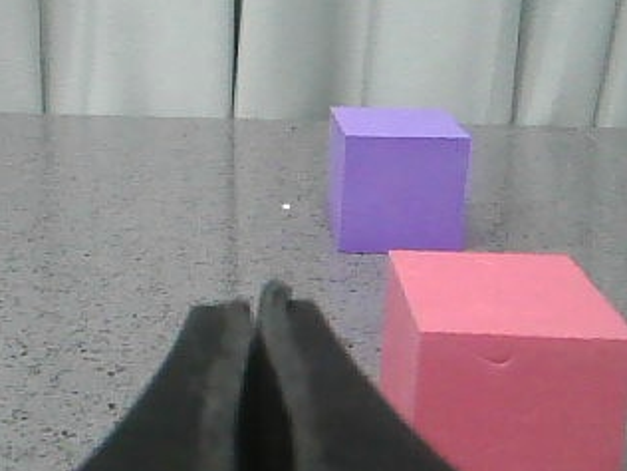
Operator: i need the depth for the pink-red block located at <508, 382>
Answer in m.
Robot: approx. 0.280 m
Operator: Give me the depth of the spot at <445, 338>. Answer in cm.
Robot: approx. 27.7 cm
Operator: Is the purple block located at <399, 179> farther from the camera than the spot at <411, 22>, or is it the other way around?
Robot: the spot at <411, 22>
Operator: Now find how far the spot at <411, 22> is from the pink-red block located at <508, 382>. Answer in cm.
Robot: approx. 47.8 cm
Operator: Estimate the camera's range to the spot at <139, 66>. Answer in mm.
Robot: approx. 718 mm
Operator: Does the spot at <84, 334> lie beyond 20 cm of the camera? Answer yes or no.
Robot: yes
